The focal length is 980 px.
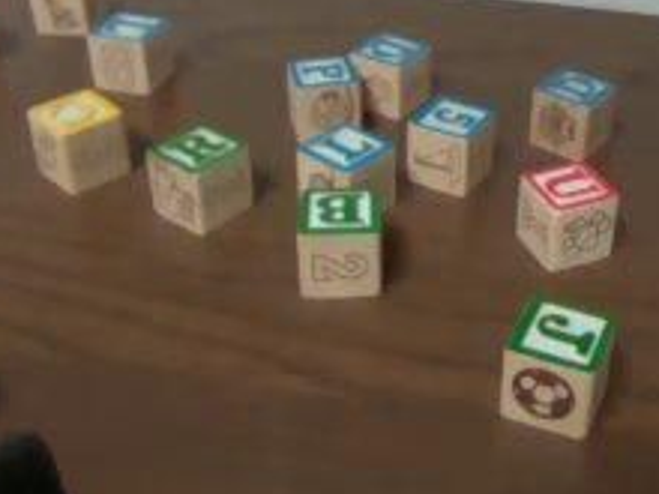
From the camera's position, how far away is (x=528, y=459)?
0.313 metres

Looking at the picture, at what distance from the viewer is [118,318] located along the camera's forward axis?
1.249ft

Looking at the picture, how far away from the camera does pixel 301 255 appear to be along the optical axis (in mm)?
371

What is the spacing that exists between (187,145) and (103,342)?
0.090 metres

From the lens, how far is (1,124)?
1.630ft

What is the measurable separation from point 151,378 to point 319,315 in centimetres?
6.2

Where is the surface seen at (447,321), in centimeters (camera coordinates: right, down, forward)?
(4.5, 2.8, 36.7)

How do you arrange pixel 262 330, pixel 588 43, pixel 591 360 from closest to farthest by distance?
pixel 591 360 → pixel 262 330 → pixel 588 43

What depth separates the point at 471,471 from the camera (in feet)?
1.025

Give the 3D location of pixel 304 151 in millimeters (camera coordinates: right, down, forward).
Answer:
(-9, -40, 408)

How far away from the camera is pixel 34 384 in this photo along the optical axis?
0.356 m

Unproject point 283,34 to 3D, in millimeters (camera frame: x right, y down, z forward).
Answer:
(-25, -124, 571)

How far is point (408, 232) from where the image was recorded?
0.413m

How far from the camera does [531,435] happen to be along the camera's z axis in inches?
12.64

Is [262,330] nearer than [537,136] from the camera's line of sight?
Yes

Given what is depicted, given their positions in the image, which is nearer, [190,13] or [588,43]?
[588,43]

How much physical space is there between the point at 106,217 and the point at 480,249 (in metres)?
0.156

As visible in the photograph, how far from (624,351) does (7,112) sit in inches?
12.63

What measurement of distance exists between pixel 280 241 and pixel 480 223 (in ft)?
0.275

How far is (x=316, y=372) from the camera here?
35.1 cm

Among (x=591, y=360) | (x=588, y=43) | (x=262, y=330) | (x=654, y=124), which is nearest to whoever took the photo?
(x=591, y=360)

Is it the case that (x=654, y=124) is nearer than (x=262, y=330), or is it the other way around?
(x=262, y=330)

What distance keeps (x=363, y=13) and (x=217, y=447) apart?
0.336 metres
